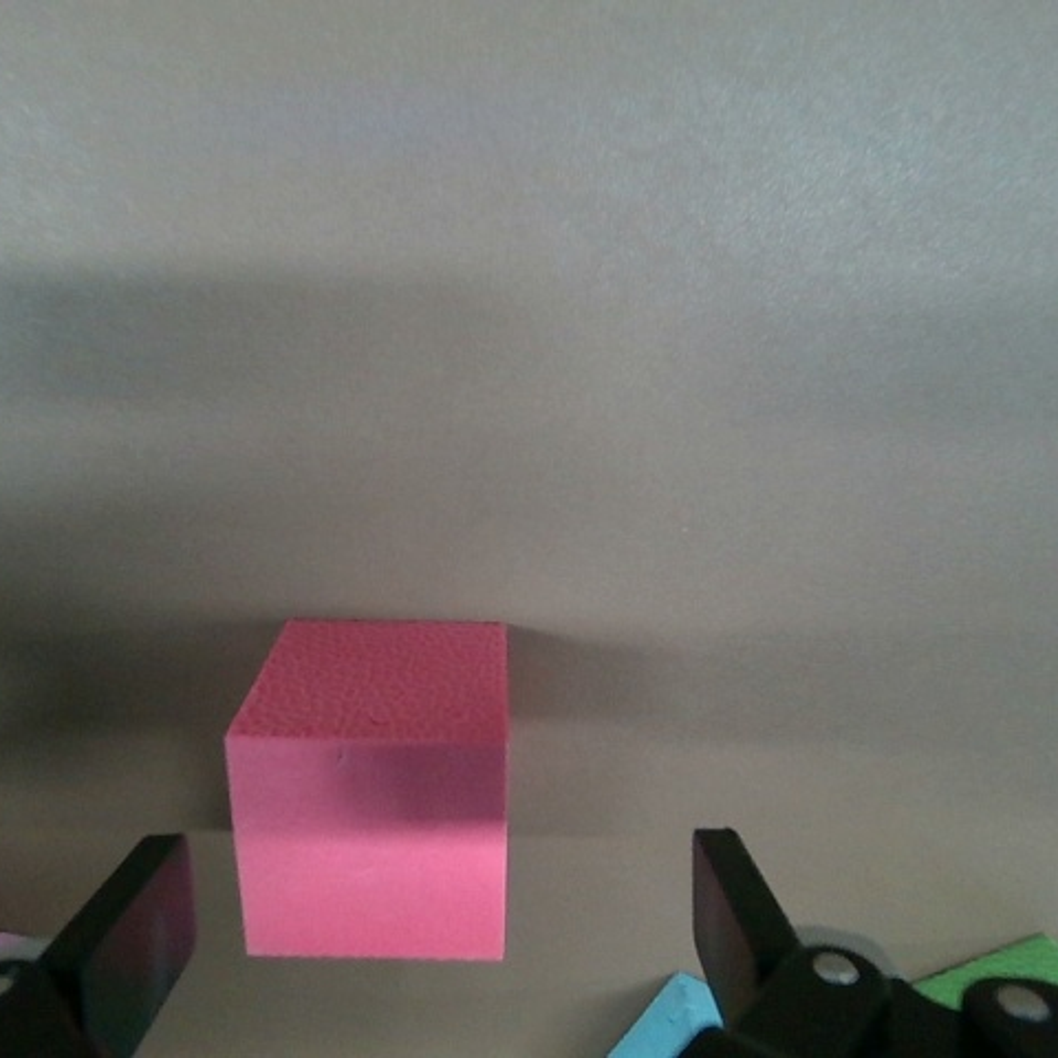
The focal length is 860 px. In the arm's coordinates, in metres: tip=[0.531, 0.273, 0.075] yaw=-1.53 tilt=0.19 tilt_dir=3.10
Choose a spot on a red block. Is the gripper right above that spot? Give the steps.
Red block: at (375, 818)
Spot straight below the gripper: (450, 791)
Gap right in the picture: about -0.016 m
Gap up in the picture: about -0.006 m
Picture right, in the arm's axes = (cos(yaw), sin(yaw)) = (cos(-1.53), sin(-1.53)) = (0.041, -0.999)
Picture up, in the arm's axes = (-sin(yaw), cos(yaw)) = (0.999, 0.041)
Move = gap right * picture right + gap up * picture up = -0.016 * (0.041, -0.999) + (-0.006) * (0.999, 0.041) = (-0.007, 0.016) m
New position = tip + move = (0.531, 0.273) + (-0.007, 0.016) = (0.524, 0.289) m
Distance to move = sqrt((-0.007)^2 + 0.016^2) = 0.017 m
Lined up (within 0.02 m)? 0.017 < 0.02, so yes
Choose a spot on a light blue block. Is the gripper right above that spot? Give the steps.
Light blue block: at (673, 1019)
Spot straight below the gripper: (450, 791)
Gap right in the picture: about 0.063 m
Gap up in the picture: about -0.117 m
Picture right, in the arm's axes = (cos(yaw), sin(yaw)) = (cos(-1.53), sin(-1.53)) = (0.041, -0.999)
Picture up, in the arm's axes = (-sin(yaw), cos(yaw)) = (0.999, 0.041)
Move = gap right * picture right + gap up * picture up = 0.063 * (0.041, -0.999) + (-0.117) * (0.999, 0.041) = (-0.114, -0.068) m
New position = tip + move = (0.531, 0.273) + (-0.114, -0.068) = (0.417, 0.205) m
Distance to move = sqrt((-0.114)^2 + (-0.068)^2) = 0.133 m
Lined up (within 0.02 m)? 0.133 >= 0.02, so no
